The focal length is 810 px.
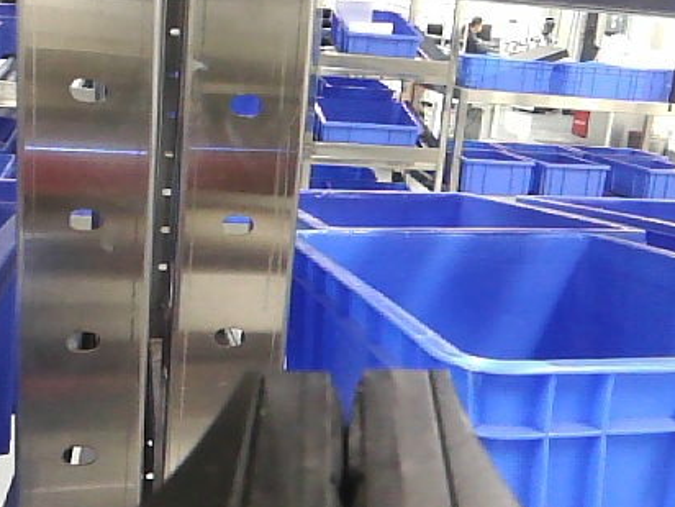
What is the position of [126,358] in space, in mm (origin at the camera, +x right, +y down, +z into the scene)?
(-83, 41, 323)

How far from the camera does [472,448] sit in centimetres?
9.8

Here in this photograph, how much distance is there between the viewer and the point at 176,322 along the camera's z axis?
331 mm

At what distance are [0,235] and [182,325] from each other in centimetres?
18.1

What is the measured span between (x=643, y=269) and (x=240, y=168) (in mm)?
494

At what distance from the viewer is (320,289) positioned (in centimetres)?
56.0

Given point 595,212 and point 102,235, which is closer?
point 102,235

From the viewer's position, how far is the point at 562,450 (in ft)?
1.139

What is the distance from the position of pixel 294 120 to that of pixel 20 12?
0.108 metres

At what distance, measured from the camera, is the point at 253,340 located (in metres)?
0.340

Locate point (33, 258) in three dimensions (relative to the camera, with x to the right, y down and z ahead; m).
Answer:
(-0.113, 0.002, 0.303)

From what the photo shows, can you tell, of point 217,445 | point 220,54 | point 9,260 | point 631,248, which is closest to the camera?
point 217,445

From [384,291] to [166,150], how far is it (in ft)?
1.539

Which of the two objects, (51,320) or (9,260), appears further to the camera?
(9,260)

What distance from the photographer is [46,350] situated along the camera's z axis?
1.031 ft

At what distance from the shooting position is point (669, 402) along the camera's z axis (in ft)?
1.170

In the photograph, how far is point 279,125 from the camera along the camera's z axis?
319 mm

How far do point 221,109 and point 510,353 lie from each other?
562mm

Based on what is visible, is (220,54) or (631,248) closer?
(220,54)

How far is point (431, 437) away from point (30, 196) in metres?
0.239

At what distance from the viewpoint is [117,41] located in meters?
0.288

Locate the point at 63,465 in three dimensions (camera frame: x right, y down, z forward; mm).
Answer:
(-108, 83, 329)

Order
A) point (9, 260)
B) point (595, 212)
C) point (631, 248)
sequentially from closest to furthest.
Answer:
point (9, 260), point (631, 248), point (595, 212)
